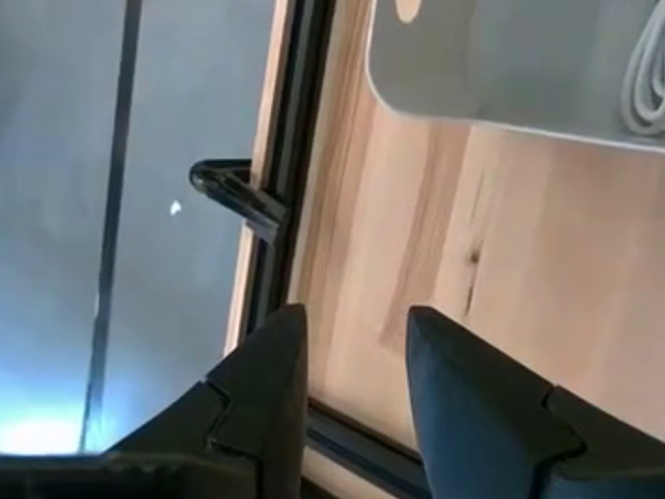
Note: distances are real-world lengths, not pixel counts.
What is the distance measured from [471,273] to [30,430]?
2.377 meters

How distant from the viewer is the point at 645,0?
0.254m

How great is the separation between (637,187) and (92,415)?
2073 millimetres

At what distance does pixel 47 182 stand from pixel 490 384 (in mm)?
2222

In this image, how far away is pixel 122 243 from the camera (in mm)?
1842

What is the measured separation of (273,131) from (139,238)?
1531 mm

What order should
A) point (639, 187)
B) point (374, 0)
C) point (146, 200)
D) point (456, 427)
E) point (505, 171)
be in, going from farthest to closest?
point (146, 200)
point (505, 171)
point (639, 187)
point (374, 0)
point (456, 427)

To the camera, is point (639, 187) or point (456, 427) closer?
point (456, 427)

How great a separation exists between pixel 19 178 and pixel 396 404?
2.173 m

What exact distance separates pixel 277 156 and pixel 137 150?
1524 millimetres

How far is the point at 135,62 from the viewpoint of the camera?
5.705 feet

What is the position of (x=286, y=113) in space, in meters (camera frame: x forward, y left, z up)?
(0.355, 0.027, 0.080)

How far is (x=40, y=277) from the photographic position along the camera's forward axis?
2.121m

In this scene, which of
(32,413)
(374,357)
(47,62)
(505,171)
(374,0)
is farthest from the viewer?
(32,413)

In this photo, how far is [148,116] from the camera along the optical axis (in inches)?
67.92

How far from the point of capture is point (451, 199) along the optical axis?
0.318m

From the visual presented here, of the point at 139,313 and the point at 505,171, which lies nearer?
the point at 505,171

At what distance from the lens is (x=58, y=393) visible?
6.939ft

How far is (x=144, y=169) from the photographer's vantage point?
5.738 feet

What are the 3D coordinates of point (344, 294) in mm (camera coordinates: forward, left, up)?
(361, -7, -26)

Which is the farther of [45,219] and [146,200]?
[45,219]

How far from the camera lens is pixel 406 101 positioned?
0.832ft

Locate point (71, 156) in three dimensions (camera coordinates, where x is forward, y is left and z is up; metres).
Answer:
(1.951, 0.861, 0.308)
